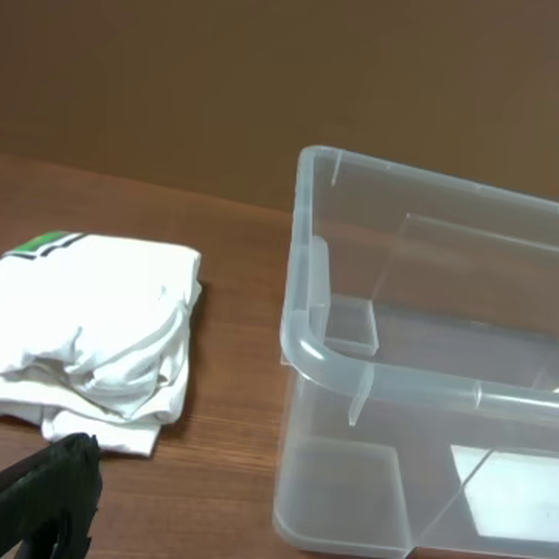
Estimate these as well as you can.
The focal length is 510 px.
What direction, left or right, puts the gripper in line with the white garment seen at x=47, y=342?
Left
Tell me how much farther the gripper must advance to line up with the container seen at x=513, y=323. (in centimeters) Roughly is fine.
36 centimeters
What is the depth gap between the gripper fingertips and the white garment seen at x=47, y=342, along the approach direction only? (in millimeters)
161 millimeters
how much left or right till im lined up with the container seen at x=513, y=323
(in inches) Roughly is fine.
Right by 6 inches
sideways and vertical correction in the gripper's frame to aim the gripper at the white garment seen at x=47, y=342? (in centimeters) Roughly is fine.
Left by 17 centimeters, down by 8 centimeters
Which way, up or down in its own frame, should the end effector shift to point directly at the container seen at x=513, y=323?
Down
